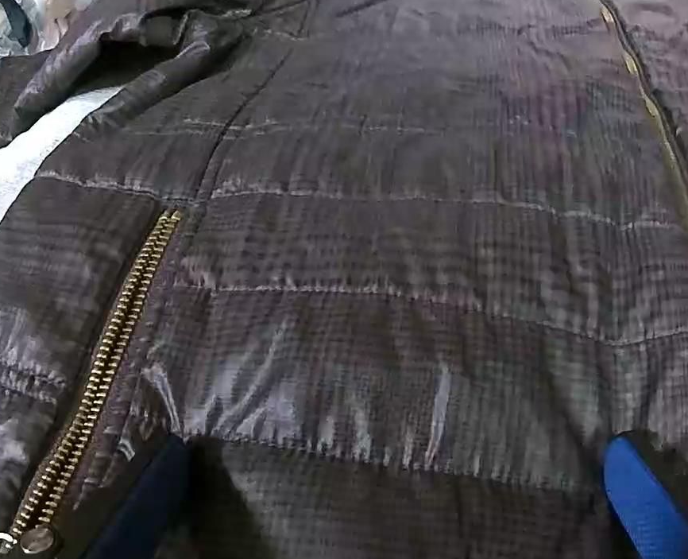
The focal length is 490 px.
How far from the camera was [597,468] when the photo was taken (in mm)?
87

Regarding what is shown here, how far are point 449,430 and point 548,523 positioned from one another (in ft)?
0.092

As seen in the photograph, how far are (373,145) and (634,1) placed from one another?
0.218m

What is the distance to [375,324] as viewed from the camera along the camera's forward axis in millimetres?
106

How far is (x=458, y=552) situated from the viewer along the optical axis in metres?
0.080

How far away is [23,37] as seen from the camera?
385 millimetres

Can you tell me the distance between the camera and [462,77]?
6.68 inches

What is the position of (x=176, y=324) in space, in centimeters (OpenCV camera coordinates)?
(-4.1, 1.1, 11.4)

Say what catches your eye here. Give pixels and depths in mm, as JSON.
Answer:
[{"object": "dark grey quilted jacket", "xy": [436, 194], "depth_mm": 129}]

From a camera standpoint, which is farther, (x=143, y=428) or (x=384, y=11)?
(x=384, y=11)

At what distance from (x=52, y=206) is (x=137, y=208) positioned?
0.039 meters

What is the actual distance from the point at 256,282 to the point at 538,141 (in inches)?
3.67

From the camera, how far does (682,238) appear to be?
106mm

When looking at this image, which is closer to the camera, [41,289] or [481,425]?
[481,425]

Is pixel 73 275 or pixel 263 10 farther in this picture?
pixel 263 10

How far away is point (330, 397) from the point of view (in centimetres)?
9.7

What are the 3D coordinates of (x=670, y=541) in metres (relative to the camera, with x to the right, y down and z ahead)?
(0.055, 0.045, 0.061)

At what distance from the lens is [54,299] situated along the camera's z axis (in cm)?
12.4
